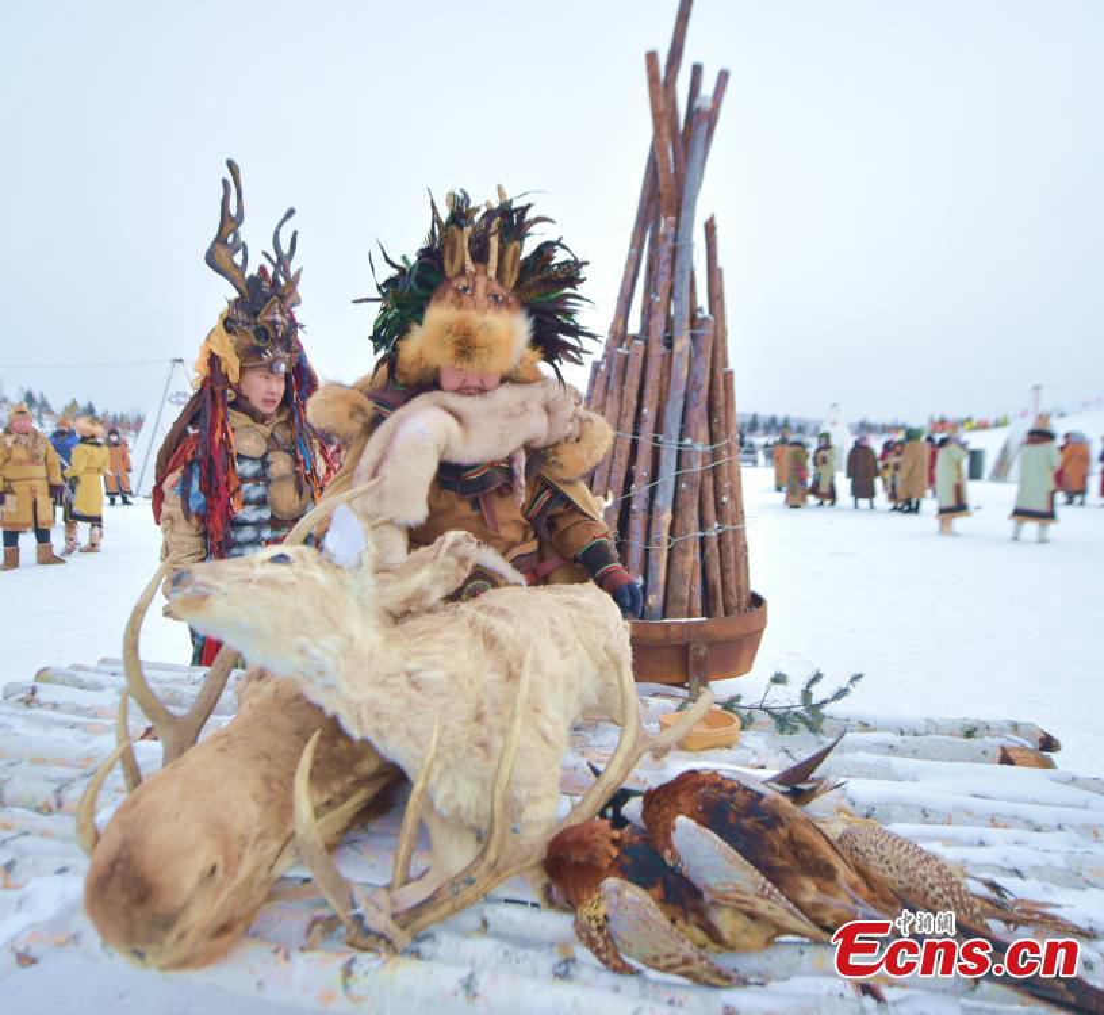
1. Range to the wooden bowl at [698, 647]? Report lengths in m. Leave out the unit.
2.32
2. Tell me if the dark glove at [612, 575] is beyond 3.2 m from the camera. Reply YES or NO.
NO.
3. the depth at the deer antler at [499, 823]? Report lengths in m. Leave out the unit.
1.10
